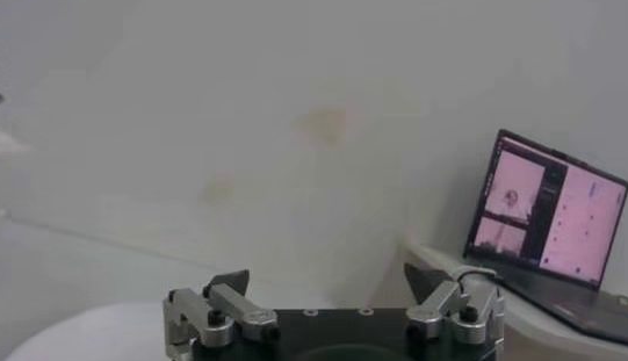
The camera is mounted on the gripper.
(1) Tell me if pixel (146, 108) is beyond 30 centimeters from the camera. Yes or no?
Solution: yes
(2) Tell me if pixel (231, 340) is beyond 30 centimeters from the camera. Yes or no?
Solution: no
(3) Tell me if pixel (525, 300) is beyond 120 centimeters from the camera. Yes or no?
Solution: no
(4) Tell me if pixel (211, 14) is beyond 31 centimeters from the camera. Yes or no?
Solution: yes
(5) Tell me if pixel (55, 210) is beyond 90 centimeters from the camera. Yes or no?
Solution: no
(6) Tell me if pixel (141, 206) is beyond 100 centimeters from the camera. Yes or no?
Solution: no
